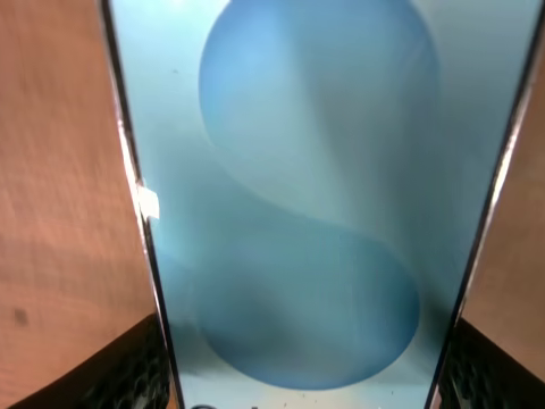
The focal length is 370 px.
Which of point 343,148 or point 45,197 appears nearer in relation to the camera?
point 343,148

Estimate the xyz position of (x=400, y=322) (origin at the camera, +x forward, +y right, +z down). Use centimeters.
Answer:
(7.2, 2.6, 2.4)

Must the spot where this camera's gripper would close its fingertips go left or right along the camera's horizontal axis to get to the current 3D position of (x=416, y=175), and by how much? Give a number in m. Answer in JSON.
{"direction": "right", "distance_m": 0.017}

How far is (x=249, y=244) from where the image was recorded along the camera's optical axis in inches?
2.67

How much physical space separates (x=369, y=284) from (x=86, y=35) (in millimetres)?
71

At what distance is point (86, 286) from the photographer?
9.9 cm

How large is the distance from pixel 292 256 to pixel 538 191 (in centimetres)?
5.8

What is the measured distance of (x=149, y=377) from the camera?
0.216 ft

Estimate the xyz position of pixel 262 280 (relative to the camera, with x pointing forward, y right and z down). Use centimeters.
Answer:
(7.0, -0.2, 1.4)

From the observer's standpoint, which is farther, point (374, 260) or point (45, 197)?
point (45, 197)

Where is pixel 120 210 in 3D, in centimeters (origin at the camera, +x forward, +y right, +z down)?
(8.8, -3.5, 0.1)

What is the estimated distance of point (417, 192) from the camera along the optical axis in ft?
0.204

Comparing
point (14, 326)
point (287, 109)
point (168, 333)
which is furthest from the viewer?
point (14, 326)

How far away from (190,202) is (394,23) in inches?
1.72

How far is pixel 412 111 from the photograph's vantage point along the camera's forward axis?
0.057 meters

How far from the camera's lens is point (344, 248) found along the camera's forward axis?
66 mm

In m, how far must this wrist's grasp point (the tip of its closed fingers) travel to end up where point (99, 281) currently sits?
0.054

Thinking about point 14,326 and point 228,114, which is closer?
point 228,114

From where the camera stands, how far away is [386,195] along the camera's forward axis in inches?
2.46

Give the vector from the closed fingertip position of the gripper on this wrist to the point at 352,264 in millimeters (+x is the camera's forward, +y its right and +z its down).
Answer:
(-27, 7, -23)

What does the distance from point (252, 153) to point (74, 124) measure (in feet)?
0.138

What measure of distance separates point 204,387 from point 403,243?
0.055 metres

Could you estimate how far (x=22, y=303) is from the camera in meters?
0.103

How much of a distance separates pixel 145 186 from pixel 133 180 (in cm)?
1.9

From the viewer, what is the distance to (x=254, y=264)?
0.069m

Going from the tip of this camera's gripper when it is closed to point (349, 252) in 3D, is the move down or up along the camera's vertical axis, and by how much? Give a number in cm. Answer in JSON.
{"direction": "up", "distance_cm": 2.5}

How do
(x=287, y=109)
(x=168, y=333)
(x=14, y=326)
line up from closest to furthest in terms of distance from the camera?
1. (x=287, y=109)
2. (x=168, y=333)
3. (x=14, y=326)
